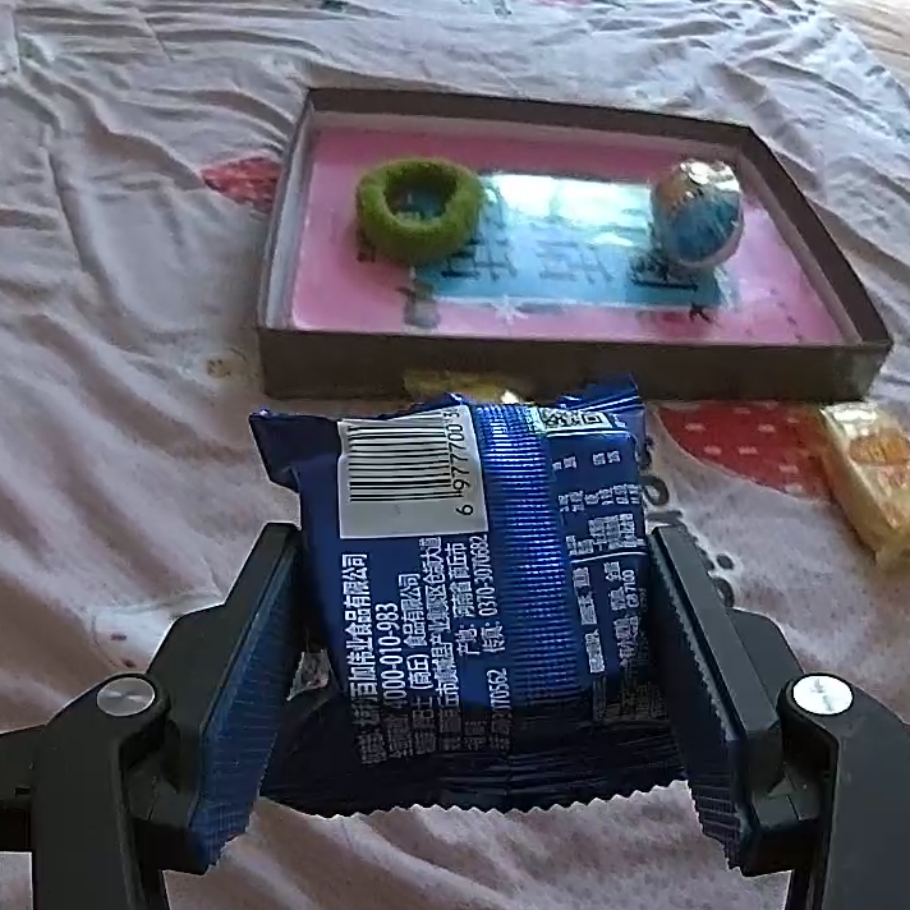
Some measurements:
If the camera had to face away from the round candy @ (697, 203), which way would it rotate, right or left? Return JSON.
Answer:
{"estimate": "left"}
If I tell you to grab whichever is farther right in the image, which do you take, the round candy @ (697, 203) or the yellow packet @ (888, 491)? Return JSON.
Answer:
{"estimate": "the yellow packet"}
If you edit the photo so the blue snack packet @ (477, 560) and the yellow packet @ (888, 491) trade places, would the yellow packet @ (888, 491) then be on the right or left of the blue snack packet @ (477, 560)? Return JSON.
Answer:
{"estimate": "left"}
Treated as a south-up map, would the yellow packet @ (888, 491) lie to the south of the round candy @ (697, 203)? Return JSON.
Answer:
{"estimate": "no"}
